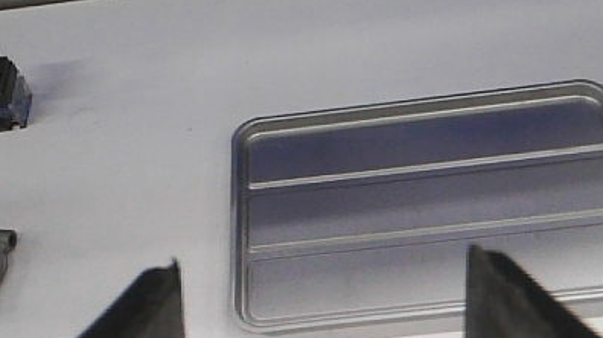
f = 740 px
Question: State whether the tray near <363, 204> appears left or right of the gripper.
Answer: Right.

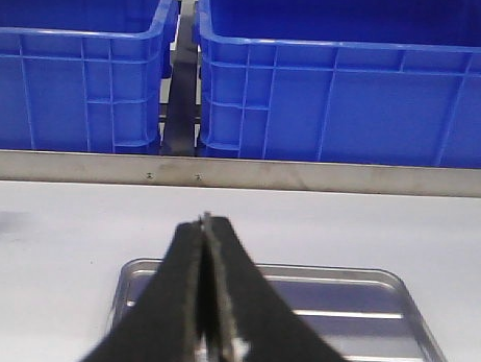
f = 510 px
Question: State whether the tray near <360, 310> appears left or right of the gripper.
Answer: Right.

